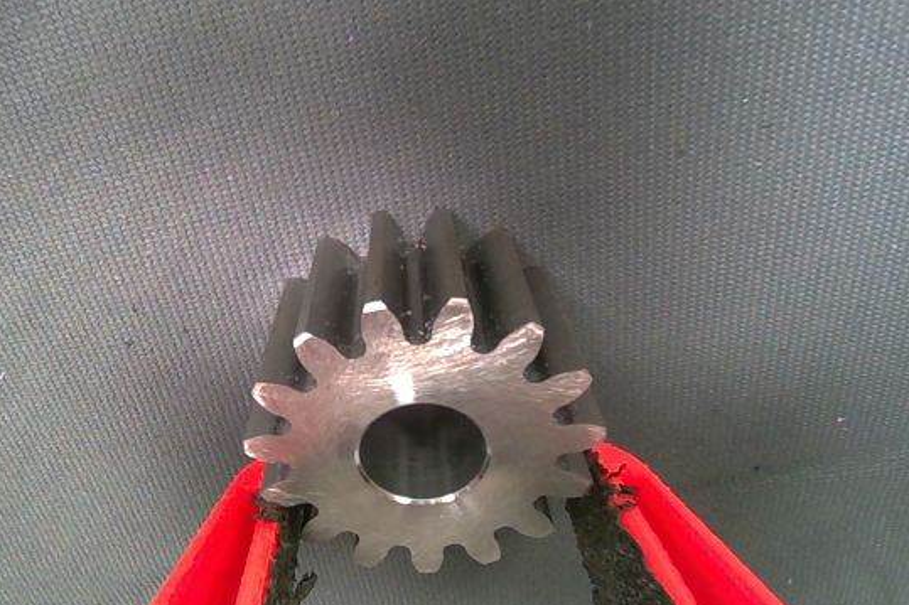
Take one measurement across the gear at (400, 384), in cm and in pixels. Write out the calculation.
Real span ~ 4.7 cm
Edge pixels: (328, 239), (490, 562)
Span in the image = sqrt((490 - 328)**2 + (562 - 239)**2) = 361 px
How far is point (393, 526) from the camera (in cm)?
8.1
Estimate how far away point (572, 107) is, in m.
0.079
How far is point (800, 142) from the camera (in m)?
0.081
